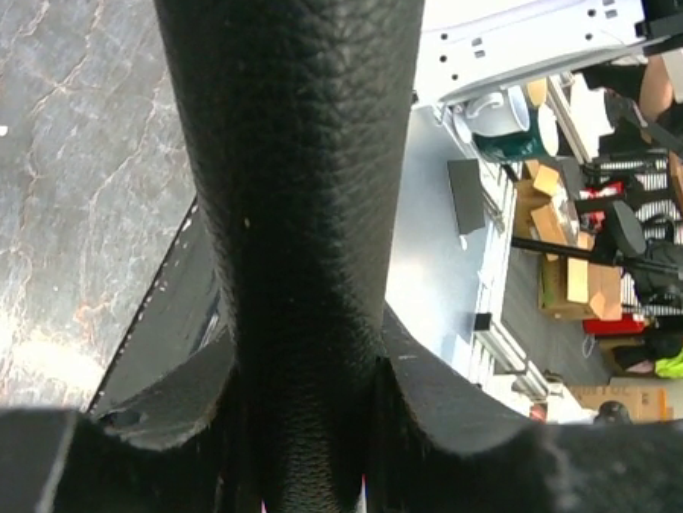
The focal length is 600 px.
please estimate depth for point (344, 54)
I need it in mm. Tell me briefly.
About 48 millimetres.
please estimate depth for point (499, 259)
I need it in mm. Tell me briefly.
About 1013 millimetres.
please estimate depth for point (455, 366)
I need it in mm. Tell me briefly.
About 842 millimetres.
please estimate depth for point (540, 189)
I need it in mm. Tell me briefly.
About 2905 millimetres.
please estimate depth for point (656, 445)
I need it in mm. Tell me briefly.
About 34 millimetres.
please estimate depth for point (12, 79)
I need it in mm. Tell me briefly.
About 386 millimetres.
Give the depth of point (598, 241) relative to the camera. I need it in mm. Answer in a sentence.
I'd estimate 2401 millimetres.
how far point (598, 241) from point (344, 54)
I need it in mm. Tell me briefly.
Around 2566 millimetres, point to point.
